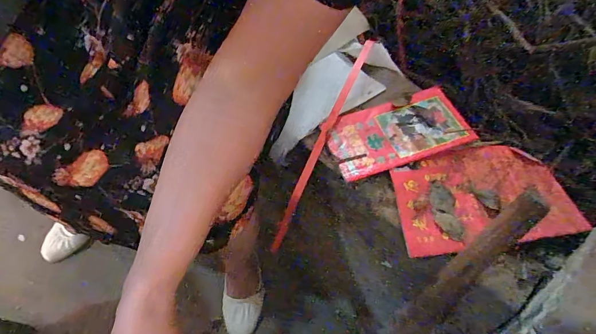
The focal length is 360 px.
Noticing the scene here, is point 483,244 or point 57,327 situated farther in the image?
point 57,327

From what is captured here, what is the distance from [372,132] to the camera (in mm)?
443

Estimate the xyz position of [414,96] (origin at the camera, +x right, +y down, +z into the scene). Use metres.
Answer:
(0.151, -0.091, 0.462)

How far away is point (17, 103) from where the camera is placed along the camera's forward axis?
46.4cm

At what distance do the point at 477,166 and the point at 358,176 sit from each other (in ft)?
0.47

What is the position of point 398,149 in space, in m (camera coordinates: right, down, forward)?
(0.119, -0.021, 0.425)

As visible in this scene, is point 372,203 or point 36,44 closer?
point 372,203

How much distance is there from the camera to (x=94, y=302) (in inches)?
33.44

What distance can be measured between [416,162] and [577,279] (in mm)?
182

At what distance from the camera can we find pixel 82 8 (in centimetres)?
44.8

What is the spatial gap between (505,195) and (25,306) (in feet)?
3.21

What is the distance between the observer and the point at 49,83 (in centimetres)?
47.1

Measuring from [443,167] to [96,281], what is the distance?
33.51 inches

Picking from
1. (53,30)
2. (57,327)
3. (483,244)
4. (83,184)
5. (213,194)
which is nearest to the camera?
(213,194)

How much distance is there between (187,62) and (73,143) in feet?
0.60

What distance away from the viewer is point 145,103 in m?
0.45

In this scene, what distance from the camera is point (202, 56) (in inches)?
15.29

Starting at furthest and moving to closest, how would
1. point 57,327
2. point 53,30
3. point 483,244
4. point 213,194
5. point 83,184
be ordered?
point 57,327 > point 53,30 > point 83,184 > point 483,244 > point 213,194

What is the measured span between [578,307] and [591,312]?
0.056 ft

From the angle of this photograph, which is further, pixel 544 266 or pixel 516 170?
pixel 516 170

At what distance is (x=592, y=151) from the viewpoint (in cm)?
43.4

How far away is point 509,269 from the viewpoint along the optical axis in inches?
14.19

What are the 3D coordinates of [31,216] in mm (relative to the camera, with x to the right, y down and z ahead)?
(-653, 122, 878)
